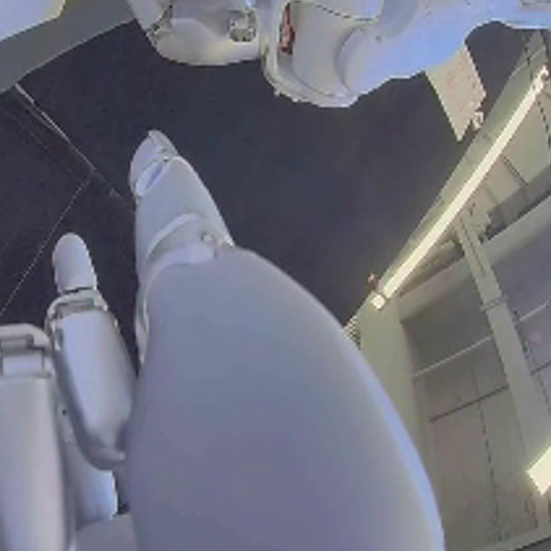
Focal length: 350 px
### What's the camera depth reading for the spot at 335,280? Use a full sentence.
From where the picture was taken, the spot at 335,280 is about 1269 millimeters away.

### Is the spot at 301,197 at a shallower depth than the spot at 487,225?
yes

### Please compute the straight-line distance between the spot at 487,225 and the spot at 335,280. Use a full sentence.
The distance from the spot at 487,225 to the spot at 335,280 is 2453 millimeters.

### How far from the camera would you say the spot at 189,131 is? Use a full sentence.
The depth of the spot at 189,131 is 957 millimeters.

